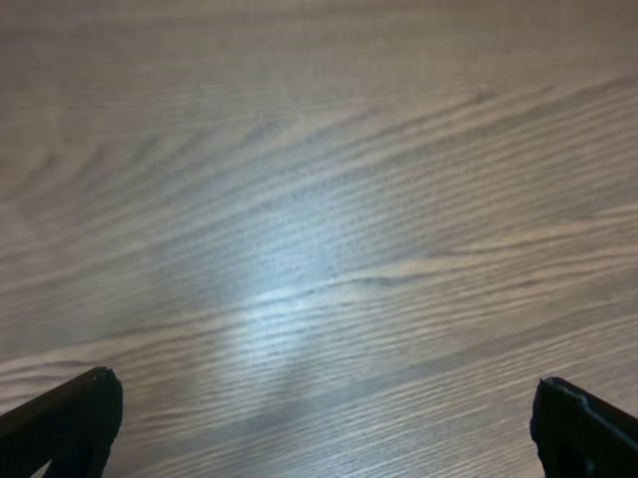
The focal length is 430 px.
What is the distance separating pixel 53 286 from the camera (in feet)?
0.862

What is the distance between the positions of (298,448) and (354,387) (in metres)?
0.052

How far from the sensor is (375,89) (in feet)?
1.108

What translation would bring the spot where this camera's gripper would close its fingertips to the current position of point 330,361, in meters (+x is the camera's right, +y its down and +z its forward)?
(0.006, 0.048, 0.193)

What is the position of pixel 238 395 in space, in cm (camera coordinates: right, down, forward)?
(-5.0, 9.8, 27.2)

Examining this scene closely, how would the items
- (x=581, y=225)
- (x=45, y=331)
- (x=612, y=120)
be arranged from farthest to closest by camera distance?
(x=612, y=120), (x=581, y=225), (x=45, y=331)

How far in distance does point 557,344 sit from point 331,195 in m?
0.208

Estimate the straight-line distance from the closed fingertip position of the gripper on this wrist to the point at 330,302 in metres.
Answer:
0.201

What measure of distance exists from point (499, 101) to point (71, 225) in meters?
0.338

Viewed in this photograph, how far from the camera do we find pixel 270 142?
12.23 inches

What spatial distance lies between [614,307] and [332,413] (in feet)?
0.813

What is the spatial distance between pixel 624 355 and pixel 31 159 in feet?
1.488

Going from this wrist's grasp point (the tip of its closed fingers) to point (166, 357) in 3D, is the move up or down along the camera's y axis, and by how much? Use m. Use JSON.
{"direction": "down", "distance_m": 0.039}

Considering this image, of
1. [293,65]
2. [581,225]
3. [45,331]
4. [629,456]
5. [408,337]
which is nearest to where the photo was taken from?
[629,456]

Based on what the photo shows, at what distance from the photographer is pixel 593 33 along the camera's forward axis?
0.401 m

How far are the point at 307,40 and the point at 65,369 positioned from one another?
0.281 meters

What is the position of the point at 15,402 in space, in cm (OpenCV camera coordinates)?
(-17.2, 9.3, 24.6)

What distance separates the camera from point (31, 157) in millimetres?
275

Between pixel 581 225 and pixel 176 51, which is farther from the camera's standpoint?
pixel 581 225

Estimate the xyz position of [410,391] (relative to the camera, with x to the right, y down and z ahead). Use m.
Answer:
(0.063, 0.105, 0.295)

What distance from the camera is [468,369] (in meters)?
0.307

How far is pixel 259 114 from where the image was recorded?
31.3cm

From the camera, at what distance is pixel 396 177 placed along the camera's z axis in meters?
0.326

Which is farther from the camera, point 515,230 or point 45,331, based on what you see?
point 515,230

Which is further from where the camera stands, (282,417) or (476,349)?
(476,349)

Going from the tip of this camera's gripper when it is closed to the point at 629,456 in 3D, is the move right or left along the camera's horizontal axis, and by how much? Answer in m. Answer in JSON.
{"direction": "right", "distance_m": 0.046}

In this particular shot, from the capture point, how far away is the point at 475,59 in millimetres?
365
